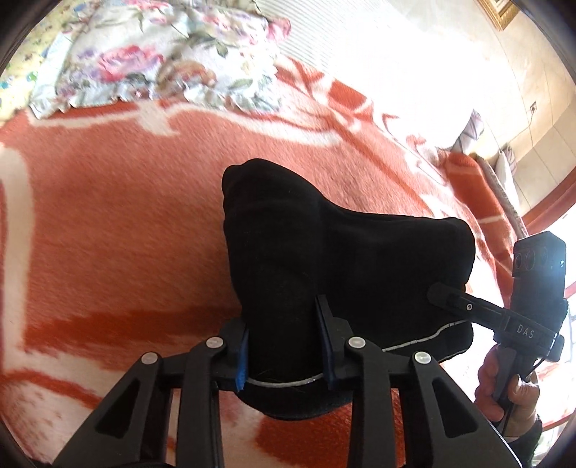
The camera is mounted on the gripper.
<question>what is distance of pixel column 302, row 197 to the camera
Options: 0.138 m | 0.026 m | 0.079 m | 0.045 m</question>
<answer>0.138 m</answer>
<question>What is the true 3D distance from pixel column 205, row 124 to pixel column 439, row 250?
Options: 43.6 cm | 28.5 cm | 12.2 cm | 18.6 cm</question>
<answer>28.5 cm</answer>
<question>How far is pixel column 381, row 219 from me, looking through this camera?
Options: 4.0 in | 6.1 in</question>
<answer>6.1 in</answer>
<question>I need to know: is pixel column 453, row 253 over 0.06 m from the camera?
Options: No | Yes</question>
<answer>Yes</answer>
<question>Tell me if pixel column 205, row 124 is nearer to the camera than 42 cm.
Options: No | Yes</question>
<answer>Yes</answer>
